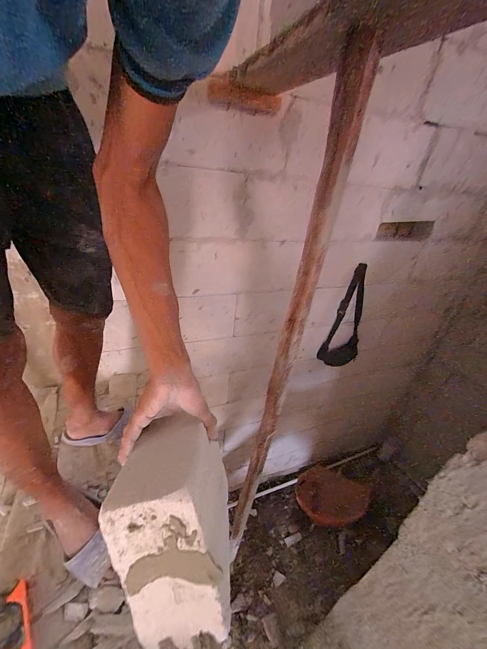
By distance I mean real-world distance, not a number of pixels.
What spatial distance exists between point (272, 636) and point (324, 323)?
1.572m

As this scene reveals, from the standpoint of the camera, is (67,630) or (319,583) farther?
(319,583)

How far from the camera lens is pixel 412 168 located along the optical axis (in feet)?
3.492

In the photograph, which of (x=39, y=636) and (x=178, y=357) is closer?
(x=178, y=357)

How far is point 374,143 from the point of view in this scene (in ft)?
3.264

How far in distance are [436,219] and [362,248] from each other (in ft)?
1.545

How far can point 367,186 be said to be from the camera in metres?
1.044

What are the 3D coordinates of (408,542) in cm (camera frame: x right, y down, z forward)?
(20.4, 27.0, 31.8)

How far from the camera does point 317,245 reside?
1.538 ft

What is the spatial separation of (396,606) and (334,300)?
3.562ft

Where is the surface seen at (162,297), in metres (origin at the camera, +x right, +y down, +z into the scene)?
(-0.107, -0.035, 0.338)

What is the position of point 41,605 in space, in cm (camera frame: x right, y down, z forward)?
(-36.0, 50.1, 46.0)

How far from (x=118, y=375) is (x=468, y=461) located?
1.064 metres

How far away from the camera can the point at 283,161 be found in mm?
844

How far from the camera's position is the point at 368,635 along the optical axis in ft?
1.409

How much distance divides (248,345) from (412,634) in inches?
34.98

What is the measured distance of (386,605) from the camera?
0.379 m

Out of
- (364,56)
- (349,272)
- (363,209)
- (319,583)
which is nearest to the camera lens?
(364,56)

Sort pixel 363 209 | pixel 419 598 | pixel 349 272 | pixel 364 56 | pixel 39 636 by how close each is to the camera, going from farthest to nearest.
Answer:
pixel 349 272
pixel 363 209
pixel 39 636
pixel 364 56
pixel 419 598

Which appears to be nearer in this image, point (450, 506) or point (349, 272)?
point (450, 506)

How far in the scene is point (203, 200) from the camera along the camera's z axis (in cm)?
81.6

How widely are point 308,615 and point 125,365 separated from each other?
62.79 inches

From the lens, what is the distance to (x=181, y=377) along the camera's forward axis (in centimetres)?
34.3
